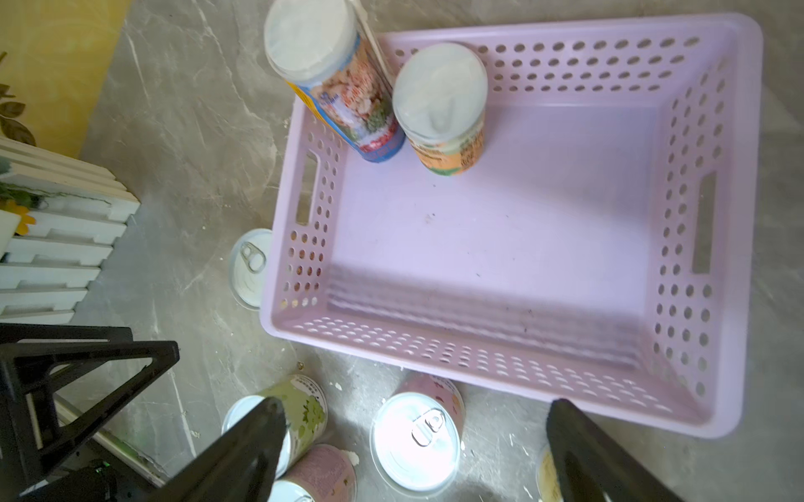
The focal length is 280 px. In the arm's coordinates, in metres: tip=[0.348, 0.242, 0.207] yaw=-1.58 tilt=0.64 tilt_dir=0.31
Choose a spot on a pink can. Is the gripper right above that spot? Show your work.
Pink can: pixel (417, 429)
Spot straight below the gripper: (455, 333)
Offset right in the image ≈ -0.028 m
Offset up in the image ≈ -0.066 m
Image right, in the arm's axes = (cos(yaw), sin(yaw)) = (cos(-1.58), sin(-1.58)) = (-0.009, -1.000)
Image up, in the arm's axes = (-sin(yaw), cos(yaw)) = (1.000, -0.009)
Move = offset right × image right + offset up × image up = -0.028 × (-0.009, -1.000) + (-0.066) × (1.000, -0.009) = (-0.066, 0.029) m
Goal = tip + move = (0.348, 0.242) + (-0.066, 0.029) = (0.282, 0.271) m
Distance to move = √((-0.066)² + 0.029²) = 0.072 m
Lined up (within 0.02 m)? 0.072 ≥ 0.02, so no
